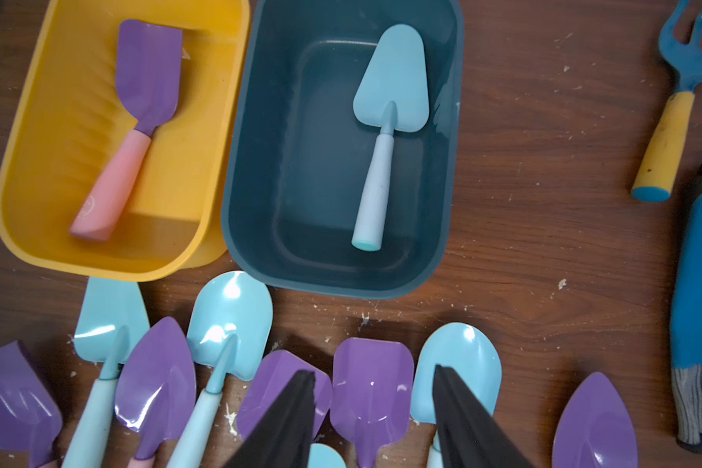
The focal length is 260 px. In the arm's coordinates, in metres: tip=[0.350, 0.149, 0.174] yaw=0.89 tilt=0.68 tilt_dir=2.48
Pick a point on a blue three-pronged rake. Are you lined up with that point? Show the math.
Blue three-pronged rake: pixel (671, 130)
Where the gripper would land if it went straight down: (369, 331)
Error right in the picture ≈ 0.284 m
Error up in the picture ≈ 0.177 m
Picture right, in the arm's axes = (cos(yaw), sin(yaw)) = (cos(0.89), sin(0.89)) = (0.629, 0.777)
Picture up, in the arm's axes = (-sin(yaw), cos(yaw)) = (-0.777, 0.629)
Move = error right × picture right + error up × picture up = 0.284 × (0.629, 0.777) + 0.177 × (-0.777, 0.629) = (0.041, 0.332) m
New position = tip + move = (0.350, 0.149) + (0.041, 0.332) = (0.391, 0.481) m
Length of the move = √(0.041² + 0.332²) = 0.335 m
Lined up (within 0.02 m)? 0.335 ≥ 0.02, so no
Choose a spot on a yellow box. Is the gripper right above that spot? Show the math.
Yellow box: pixel (73, 122)
Where the gripper would land if it went straight down: (369, 331)
Error right in the picture ≈ -0.271 m
Error up in the picture ≈ 0.171 m
Picture right, in the arm's axes = (cos(yaw), sin(yaw)) = (cos(0.89), sin(0.89)) = (0.629, 0.777)
Picture up, in the arm's axes = (-sin(yaw), cos(yaw)) = (-0.777, 0.629)
Move = error right × picture right + error up × picture up = -0.271 × (0.629, 0.777) + 0.171 × (-0.777, 0.629) = (-0.303, -0.103) m
New position = tip + move = (0.350, 0.149) + (-0.303, -0.103) = (0.047, 0.046) m
Length of the move = √((-0.303)² + (-0.103)²) = 0.320 m
Lined up (within 0.02 m)? 0.320 ≥ 0.02, so no
